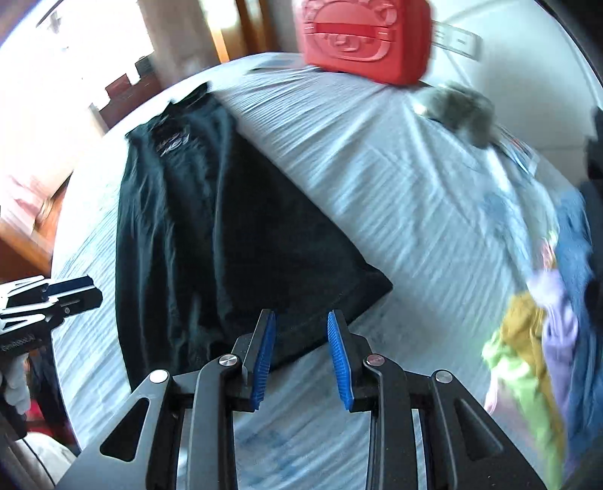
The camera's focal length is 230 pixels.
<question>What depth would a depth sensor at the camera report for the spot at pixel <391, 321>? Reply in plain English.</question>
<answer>Relative to the camera, the spot at pixel <391, 321> sits at a depth of 15.3 cm.</answer>
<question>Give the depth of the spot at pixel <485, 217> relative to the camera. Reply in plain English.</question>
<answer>The spot at pixel <485, 217> appears at a camera distance of 18.7 cm.</answer>
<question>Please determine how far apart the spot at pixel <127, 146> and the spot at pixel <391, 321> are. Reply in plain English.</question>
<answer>The spot at pixel <127, 146> and the spot at pixel <391, 321> sit about 59.8 cm from each other.</answer>
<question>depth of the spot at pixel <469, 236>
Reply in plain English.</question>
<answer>The range from the camera to the spot at pixel <469, 236> is 17.9 cm.</answer>
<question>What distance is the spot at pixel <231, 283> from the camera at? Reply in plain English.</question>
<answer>The estimated depth of the spot at pixel <231, 283> from the camera is 16.6 cm.</answer>
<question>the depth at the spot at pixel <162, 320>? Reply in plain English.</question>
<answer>Looking through the camera, the spot at pixel <162, 320> is about 16.7 cm away.</answer>
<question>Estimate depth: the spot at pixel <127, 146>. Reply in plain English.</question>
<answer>Along the camera's viewing axis, the spot at pixel <127, 146> is 39.3 cm out.</answer>
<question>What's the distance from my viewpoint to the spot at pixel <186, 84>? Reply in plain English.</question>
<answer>The scene depth at the spot at pixel <186, 84> is 59.6 cm.</answer>
